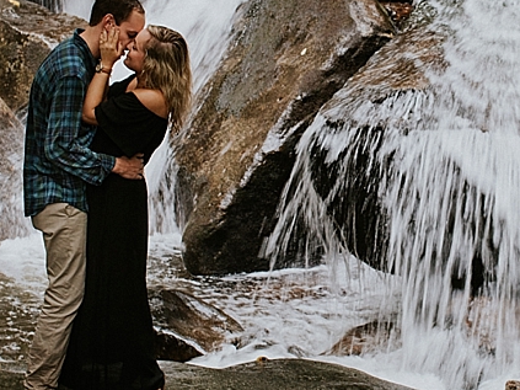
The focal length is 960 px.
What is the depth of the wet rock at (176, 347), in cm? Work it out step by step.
Opposite edges: (155, 345), (204, 351)
Real span ≈ 29.5 cm
Apparent span = √((204 - 155)² + (351 - 345)²) = 49 px
Depth = focal length × real span / apparent span = 960 × 29.5 / 49 = 578.0 cm
